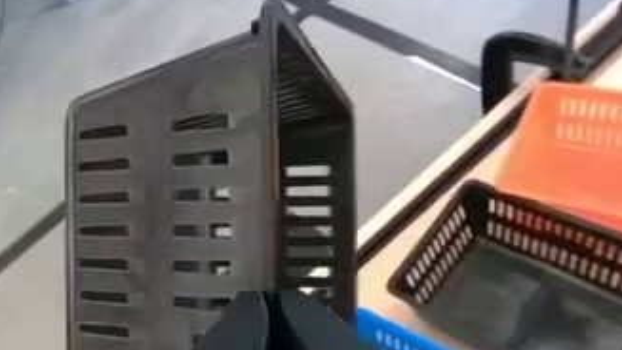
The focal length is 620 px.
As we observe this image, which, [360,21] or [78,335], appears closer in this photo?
[78,335]

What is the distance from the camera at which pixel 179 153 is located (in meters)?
0.13

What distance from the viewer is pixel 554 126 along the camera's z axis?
523 millimetres

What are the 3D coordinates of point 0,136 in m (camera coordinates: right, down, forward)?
(-1.280, -0.166, 2.394)

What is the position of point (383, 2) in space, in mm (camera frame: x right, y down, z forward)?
(242, -603, 2279)

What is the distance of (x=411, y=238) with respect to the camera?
1.793 ft

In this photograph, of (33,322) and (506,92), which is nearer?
(506,92)

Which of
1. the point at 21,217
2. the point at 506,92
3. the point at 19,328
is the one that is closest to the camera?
the point at 506,92

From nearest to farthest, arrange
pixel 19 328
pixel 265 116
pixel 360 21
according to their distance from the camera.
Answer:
pixel 265 116, pixel 19 328, pixel 360 21

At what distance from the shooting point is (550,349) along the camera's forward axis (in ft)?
1.47

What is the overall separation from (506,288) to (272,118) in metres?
0.40

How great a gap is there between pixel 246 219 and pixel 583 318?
0.40m

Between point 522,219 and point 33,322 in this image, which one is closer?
point 522,219

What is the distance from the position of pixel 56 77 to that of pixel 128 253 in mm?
2675

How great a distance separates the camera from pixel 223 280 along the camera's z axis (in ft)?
0.40

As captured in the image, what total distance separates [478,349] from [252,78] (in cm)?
38.3

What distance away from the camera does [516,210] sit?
0.47 metres

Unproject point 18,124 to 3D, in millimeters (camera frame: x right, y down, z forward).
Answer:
(-1210, -213, 2409)

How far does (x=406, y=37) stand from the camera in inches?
83.60

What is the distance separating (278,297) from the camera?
0.333ft

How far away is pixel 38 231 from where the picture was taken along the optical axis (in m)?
1.97

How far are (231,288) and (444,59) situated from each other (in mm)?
1971

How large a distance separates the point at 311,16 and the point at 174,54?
1.806 ft
